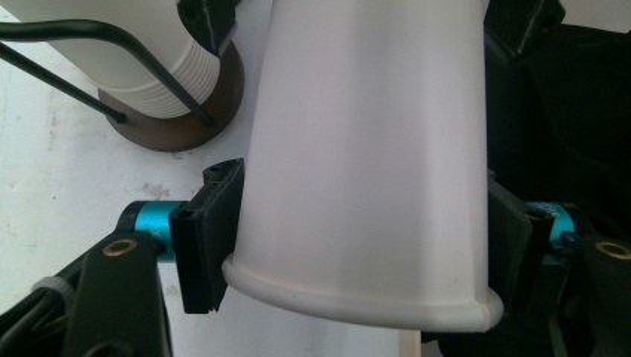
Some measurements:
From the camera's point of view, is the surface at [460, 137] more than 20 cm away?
nope
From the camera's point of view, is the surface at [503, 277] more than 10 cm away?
nope
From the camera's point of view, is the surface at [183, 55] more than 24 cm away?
nope
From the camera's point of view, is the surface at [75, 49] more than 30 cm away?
nope
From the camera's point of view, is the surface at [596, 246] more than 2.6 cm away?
yep
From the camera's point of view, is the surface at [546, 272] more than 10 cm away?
nope
